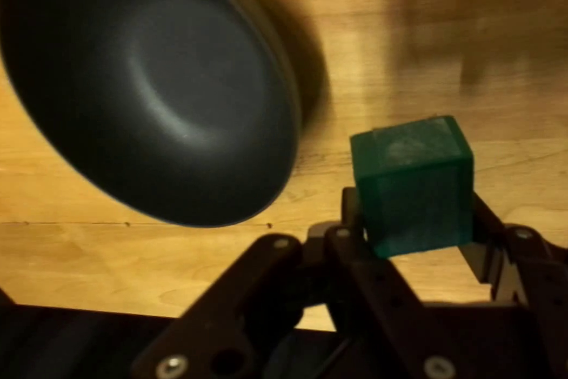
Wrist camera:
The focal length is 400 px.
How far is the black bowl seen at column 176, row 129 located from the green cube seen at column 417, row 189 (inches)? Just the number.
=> 8.5
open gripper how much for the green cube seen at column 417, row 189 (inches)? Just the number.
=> 1.5
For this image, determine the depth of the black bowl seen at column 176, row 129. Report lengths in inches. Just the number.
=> 11.3
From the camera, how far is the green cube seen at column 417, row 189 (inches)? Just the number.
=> 5.3
